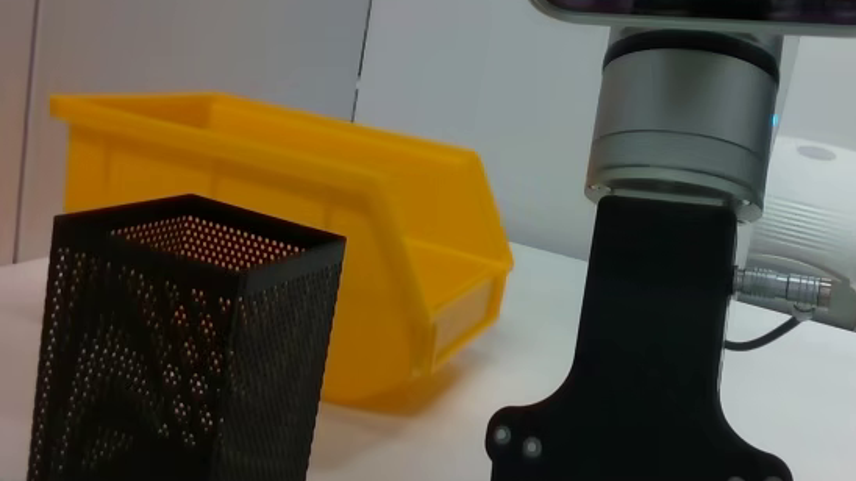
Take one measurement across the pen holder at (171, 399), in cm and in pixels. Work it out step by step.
Actual size ≈ 9.9 cm
Edge pixels: (37, 365), (317, 408)
Apparent size = sqrt((317 - 37)^2 + (408 - 365)^2) = 283 px
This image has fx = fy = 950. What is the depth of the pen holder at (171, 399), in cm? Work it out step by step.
Depth = focal length * actual size / apparent size = 950 * 9.9 / 283 = 33.2 cm
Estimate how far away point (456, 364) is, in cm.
56.3
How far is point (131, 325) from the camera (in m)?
0.308
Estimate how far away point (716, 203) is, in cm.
22.6
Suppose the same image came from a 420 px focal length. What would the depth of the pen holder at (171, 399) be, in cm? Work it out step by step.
Depth = focal length * actual size / apparent size = 420 * 9.9 / 283 = 14.7 cm
